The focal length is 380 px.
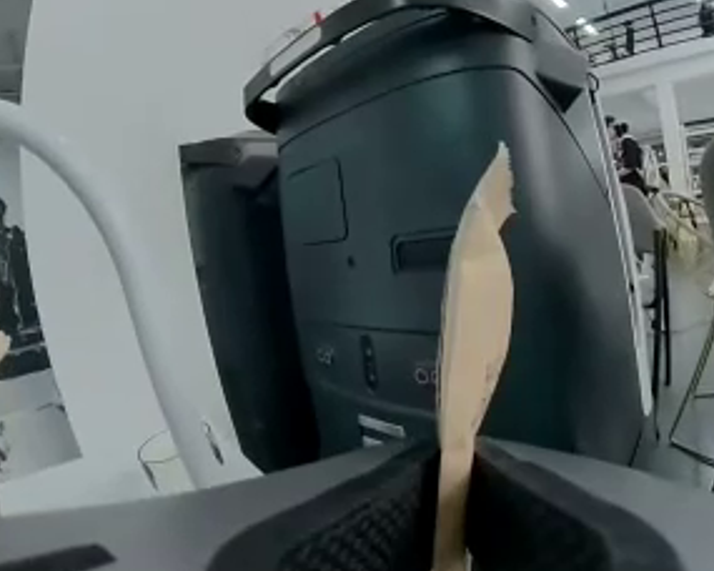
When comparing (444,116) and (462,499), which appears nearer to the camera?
(462,499)

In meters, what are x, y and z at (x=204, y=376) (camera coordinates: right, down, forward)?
(-0.252, 0.149, 0.625)

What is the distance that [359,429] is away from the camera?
625 mm

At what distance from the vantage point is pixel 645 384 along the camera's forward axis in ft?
1.963

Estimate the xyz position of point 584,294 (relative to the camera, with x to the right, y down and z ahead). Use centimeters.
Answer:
(27.7, 1.5, 40.9)

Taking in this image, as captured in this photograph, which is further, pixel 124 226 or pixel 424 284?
pixel 424 284

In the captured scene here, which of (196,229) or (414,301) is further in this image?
(196,229)

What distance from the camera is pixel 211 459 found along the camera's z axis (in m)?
0.172

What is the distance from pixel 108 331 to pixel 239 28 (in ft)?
3.637

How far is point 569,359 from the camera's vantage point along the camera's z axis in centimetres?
40.6

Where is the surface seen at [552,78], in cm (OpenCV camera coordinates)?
(22.9, -25.5, 37.9)

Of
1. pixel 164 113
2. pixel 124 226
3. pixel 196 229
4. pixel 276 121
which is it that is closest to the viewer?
pixel 124 226

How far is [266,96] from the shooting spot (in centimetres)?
65.4

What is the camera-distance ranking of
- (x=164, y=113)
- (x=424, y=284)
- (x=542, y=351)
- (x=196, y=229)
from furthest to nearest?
(x=196, y=229) > (x=164, y=113) > (x=424, y=284) > (x=542, y=351)

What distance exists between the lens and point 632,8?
11.516ft

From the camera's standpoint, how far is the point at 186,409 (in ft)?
0.538

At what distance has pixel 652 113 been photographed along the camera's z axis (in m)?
3.875

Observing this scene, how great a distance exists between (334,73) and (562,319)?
0.465m

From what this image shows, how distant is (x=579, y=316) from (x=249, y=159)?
0.845m

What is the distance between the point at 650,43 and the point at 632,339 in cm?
579.8

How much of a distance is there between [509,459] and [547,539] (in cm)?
2.5

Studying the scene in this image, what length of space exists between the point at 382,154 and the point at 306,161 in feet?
0.570

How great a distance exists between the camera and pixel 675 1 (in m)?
3.094
